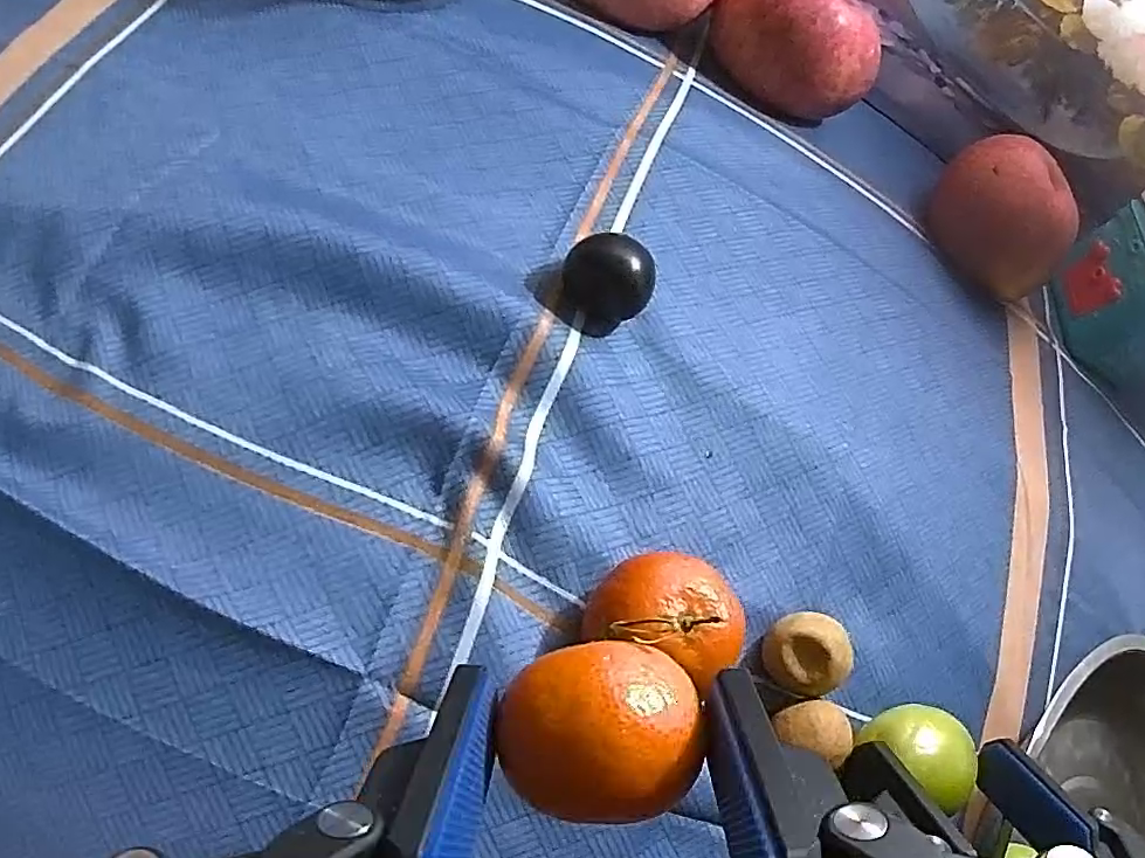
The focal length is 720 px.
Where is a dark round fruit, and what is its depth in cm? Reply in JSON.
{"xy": [609, 276], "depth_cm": 20.2}
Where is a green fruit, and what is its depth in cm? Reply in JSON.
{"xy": [933, 746], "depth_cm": 18.3}
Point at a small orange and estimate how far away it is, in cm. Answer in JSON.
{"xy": [602, 725], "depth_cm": 10.7}
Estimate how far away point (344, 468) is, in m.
0.173
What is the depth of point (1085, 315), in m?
0.324
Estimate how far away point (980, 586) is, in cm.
24.2
